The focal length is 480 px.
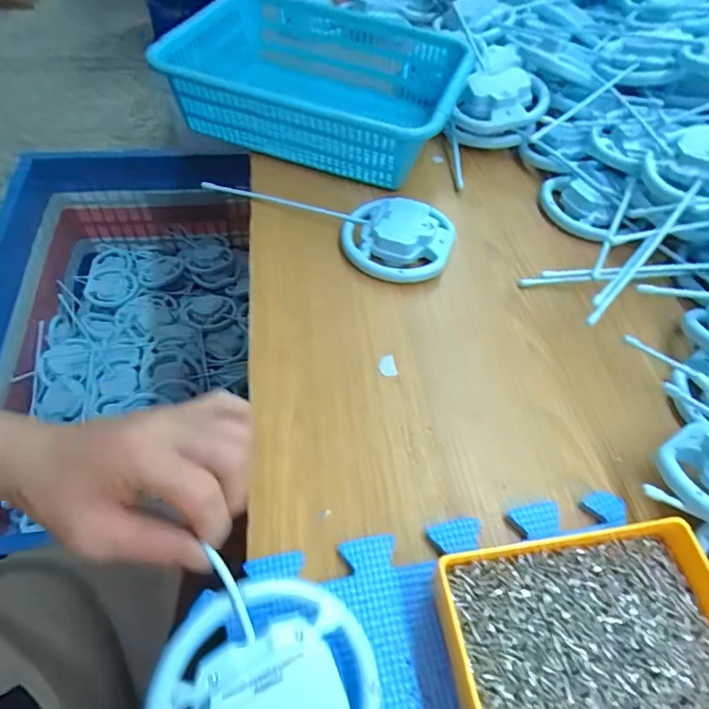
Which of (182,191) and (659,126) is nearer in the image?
(659,126)

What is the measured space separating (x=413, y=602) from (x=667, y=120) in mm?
506

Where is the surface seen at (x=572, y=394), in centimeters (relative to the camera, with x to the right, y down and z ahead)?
(17.6, 3.3, 38.7)

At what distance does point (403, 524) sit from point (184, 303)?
843 millimetres

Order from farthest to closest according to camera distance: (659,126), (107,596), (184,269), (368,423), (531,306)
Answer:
(184,269) → (659,126) → (531,306) → (107,596) → (368,423)

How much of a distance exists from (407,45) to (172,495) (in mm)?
605

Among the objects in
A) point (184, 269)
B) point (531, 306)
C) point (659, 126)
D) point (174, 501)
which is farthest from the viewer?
point (184, 269)

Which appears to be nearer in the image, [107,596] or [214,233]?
[107,596]

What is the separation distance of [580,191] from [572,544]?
1.186ft

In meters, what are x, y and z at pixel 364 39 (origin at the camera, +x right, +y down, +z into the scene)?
(0.013, -0.417, 0.641)

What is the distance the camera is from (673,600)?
259mm

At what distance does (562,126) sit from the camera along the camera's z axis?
0.51 metres

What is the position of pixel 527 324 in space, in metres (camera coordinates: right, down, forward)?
(0.153, -0.026, 0.423)

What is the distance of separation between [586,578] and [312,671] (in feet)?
0.50

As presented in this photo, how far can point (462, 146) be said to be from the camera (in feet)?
1.81

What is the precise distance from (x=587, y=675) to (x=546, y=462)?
0.486ft

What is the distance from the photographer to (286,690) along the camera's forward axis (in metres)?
0.21

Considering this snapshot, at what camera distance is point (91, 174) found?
1104 millimetres

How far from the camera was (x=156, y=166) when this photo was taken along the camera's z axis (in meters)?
1.06

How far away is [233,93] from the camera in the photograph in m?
0.45

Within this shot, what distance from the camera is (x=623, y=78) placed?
0.52 meters

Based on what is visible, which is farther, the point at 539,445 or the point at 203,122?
the point at 203,122

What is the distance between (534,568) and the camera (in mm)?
260
